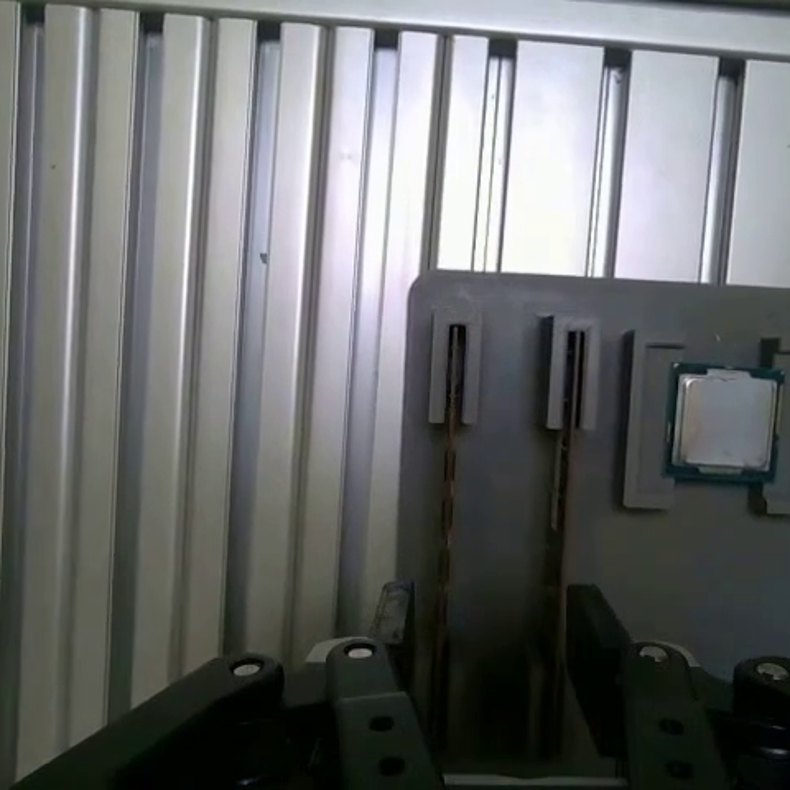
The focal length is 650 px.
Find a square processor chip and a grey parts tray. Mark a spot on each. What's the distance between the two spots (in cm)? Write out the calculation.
Square processor chip: at (724, 410), depth ≈ 20.7 cm
Grey parts tray: at (724, 571), depth ≈ 22.2 cm
Gap across the image ≈ 5.6 cm
Depth gap = 22.2 - 20.7 = 1.5 cm
Total distance = sqrt(gap across the image^2 + depth gap^2) = sqrt(5.6^2 + 1.5^2) = 5.8 cm
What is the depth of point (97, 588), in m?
0.227
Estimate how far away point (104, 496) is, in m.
0.226
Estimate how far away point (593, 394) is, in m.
0.195
